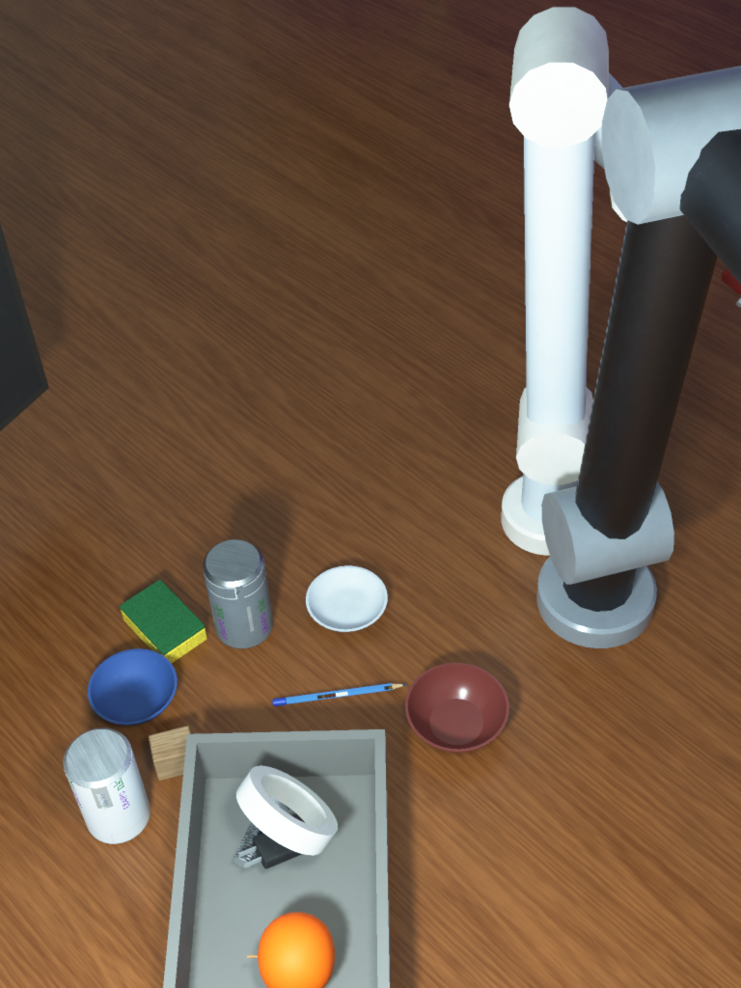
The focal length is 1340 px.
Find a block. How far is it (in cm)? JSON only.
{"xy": [169, 752], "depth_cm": 138.0}
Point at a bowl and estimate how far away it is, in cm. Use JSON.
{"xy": [456, 707], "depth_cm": 144.6}
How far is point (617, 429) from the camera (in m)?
1.25
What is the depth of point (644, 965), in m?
1.26
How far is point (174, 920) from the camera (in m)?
1.22
